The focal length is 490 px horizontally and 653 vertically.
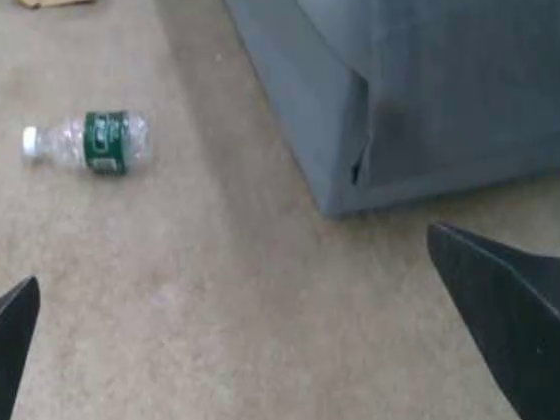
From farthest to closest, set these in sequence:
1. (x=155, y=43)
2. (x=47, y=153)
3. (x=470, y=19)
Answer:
1. (x=155, y=43)
2. (x=47, y=153)
3. (x=470, y=19)

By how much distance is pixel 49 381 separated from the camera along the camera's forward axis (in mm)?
476

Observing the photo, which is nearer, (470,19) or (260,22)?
(470,19)

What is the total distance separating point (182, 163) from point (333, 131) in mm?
228

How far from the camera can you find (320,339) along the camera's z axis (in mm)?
546

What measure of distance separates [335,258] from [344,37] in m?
0.21

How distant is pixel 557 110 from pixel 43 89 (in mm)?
700

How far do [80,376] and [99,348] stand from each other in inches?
1.17

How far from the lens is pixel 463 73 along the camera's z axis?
486 mm

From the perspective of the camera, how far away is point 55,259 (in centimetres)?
56.0

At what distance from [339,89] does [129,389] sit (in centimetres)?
31.7

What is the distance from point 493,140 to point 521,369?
0.49 m

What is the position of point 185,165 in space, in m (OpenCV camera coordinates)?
(-0.133, -0.047, 0.677)

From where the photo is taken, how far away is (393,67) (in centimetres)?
45.1

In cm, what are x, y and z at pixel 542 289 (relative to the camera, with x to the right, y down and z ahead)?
(4.9, 1.1, 10.2)

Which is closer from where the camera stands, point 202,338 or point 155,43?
point 202,338

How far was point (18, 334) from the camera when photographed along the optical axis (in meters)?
0.10

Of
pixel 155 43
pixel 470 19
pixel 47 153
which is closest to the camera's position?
pixel 470 19

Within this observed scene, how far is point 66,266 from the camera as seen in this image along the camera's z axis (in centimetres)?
55.7

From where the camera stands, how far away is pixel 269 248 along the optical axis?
61.0 cm

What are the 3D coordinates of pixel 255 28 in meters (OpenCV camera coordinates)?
(-0.040, -0.213, 0.763)

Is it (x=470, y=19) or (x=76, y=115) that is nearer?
(x=470, y=19)

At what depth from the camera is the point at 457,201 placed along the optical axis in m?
0.68
